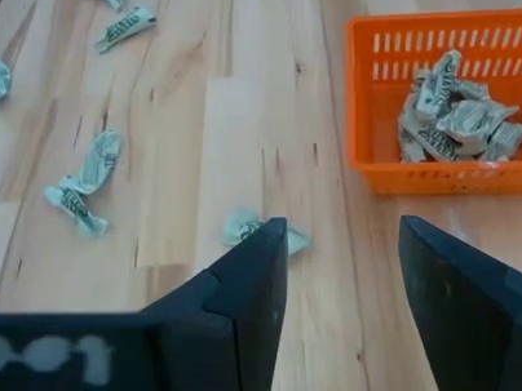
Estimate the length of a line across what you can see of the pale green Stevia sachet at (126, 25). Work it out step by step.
Physical size ≈ 5.4 cm
Endpoints: (95, 43), (149, 13)
Size in pixels = √((149 - 95)² + (43 - 13)²) = 62 px
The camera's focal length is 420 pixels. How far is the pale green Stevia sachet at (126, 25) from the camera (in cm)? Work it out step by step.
Distance from the camera = focal length × physical size / size in pixels = 420 × 5.4 / 62 = 36.6 cm
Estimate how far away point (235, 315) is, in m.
0.059
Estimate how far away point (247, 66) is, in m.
0.337
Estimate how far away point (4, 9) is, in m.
0.405
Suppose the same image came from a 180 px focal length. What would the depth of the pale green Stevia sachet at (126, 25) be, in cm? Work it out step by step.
Distance from the camera = focal length × physical size / size in pixels = 180 × 5.4 / 62 = 15.7 cm
